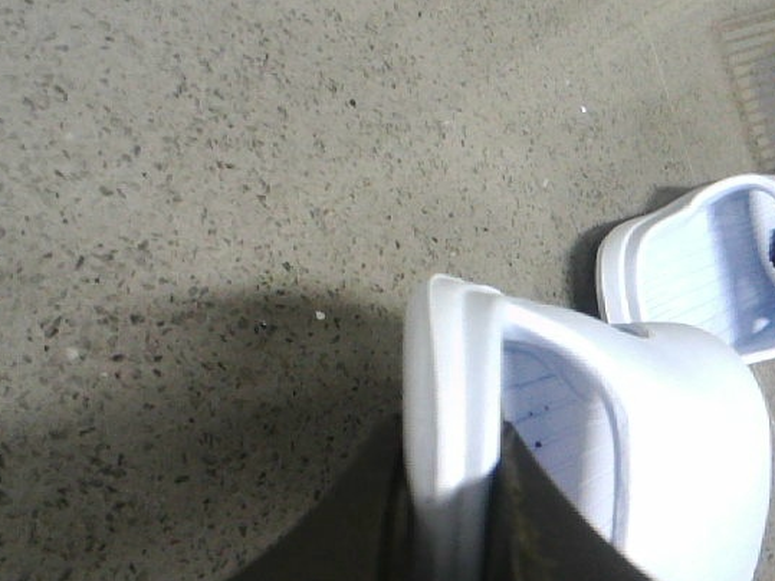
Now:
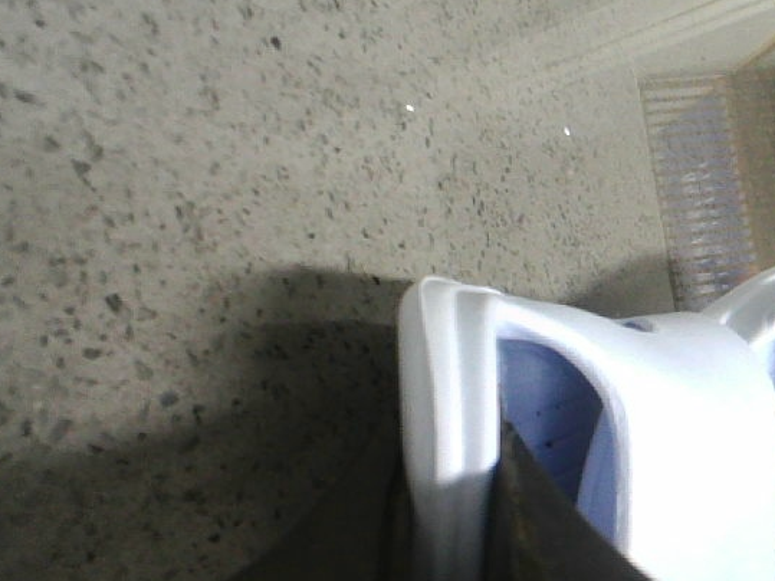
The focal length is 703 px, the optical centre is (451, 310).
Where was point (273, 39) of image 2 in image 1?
[351, 101]
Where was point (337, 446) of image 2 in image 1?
hidden
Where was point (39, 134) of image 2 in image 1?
[235, 185]
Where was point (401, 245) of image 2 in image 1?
[453, 215]
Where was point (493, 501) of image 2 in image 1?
on the gripper
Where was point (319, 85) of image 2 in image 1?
[382, 122]
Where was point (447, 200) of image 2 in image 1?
[487, 180]
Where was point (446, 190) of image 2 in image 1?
[485, 173]
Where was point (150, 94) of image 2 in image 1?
[285, 152]
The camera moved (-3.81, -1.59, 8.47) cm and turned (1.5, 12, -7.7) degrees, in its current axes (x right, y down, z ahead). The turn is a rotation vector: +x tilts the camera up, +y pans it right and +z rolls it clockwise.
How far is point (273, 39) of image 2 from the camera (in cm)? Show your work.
Match in image 1: (351, 101)
Lens distortion: small
With the camera's turn undone = (351, 101) rotated by (-1.5, -12, 7.7) degrees = (225, 89)
Disparity in y = 89 - 39 = 50 px
Pixels from centre = 89 - 310 = -221 px
Depth = (focal length · move down - pixels from centre · move ahead) / disparity = (703 · (-1.59) - (-221) · 8.47) / 50 = (-1117.77 - (-1871.87)) / 50 = 754.1 / 50 = 15.1 cm
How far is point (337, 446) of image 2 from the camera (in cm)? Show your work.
Match in image 1: hidden, so can't triangulate
Depth ≈ 15.1 cm
